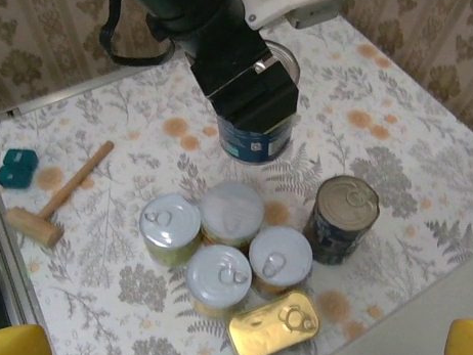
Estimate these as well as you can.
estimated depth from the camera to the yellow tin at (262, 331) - 0.431 m
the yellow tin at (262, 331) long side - 0.099 m
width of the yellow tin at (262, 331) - 0.050 m
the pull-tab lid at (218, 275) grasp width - 0.073 m
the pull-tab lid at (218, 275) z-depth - 0.452 m
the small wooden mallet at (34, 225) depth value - 0.513 m
